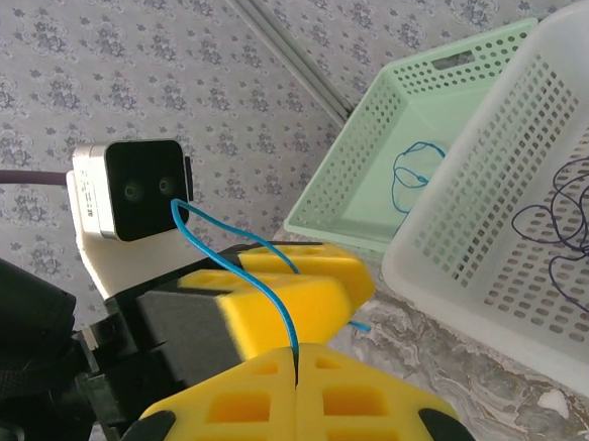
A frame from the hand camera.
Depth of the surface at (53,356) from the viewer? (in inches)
7.6
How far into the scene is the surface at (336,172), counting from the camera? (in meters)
0.626
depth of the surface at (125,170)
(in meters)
0.162
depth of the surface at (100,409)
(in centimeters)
14.7
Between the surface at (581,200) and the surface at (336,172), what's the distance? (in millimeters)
331
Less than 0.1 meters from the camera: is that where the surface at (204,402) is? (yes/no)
Yes
